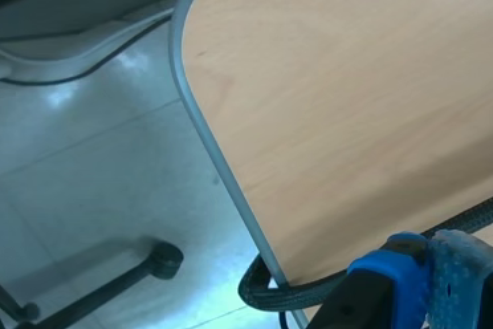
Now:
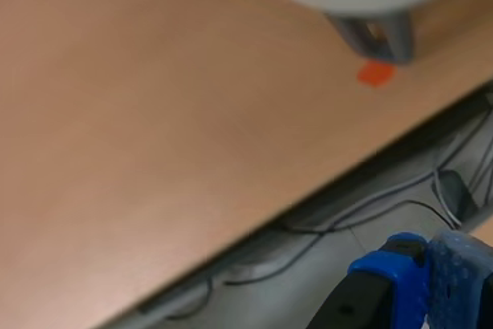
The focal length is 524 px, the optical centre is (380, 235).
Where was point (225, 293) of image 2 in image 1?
[1, 92]
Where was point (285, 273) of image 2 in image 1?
[86, 78]
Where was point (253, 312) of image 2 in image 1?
[43, 122]
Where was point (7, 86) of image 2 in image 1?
out of view
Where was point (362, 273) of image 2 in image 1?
on the gripper
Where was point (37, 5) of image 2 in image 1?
out of view
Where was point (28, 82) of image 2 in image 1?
out of view
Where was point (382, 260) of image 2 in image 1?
on the gripper
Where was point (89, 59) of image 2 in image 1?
out of view
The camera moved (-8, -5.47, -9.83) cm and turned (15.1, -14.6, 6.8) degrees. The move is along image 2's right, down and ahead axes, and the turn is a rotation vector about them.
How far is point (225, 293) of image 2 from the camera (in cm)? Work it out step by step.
Match in image 1: (1, 92)
Lens distortion: too large to triangulate
Depth ≈ 124.7 cm
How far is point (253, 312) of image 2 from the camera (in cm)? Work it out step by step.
Match in image 1: (43, 122)
Lens distortion: too large to triangulate
Depth ≈ 124.8 cm
